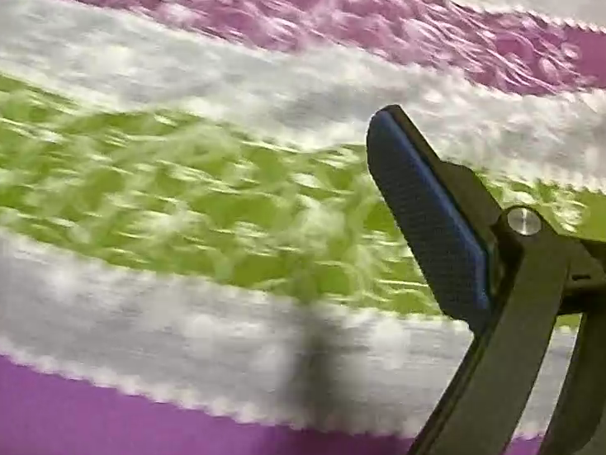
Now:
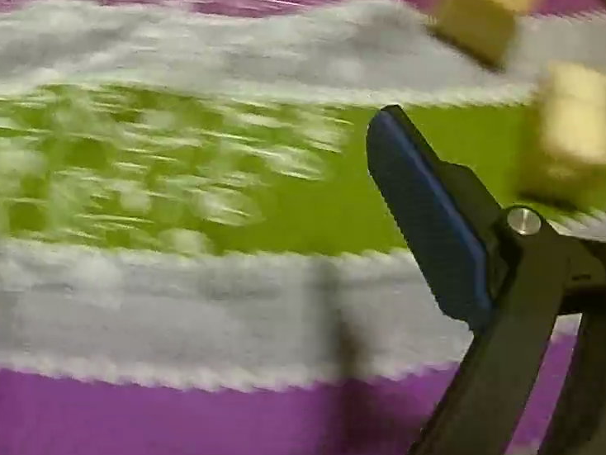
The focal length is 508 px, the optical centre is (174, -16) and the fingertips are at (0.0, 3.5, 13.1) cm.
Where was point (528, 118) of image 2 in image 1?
out of view
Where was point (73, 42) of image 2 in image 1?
[363, 98]
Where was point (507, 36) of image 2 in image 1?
out of view
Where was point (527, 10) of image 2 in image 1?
out of view
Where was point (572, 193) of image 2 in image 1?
out of view
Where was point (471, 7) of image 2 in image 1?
out of view
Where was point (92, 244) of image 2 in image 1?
[387, 308]
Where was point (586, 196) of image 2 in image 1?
out of view
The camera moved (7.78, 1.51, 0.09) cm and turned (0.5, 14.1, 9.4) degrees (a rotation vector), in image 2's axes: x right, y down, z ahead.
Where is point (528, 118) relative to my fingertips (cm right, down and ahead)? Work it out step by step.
Same point in image 1: out of view, so can't triangulate
Estimated depth ≈ 17.4 cm
Right of the camera ≈ 15.2 cm
Down from the camera ≈ 5.8 cm
From the fingertips = (right, down, depth) − fingertips = (15.2, 5.8, 17.4) − (0.0, 3.5, 13.1) = (15.2, 2.3, 4.3) cm
Between the fingers? no
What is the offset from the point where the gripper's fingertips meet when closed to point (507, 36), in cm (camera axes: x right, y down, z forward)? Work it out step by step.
Same point in image 1: out of view, so can't triangulate
Estimated depth ≈ 18.8 cm
Right of the camera ≈ 14.7 cm
Down from the camera ≈ 2.3 cm
From the fingertips = (right, down, depth) − fingertips = (14.7, 2.3, 18.8) − (0.0, 3.5, 13.1) = (14.7, -1.2, 5.7) cm
Between the fingers? no
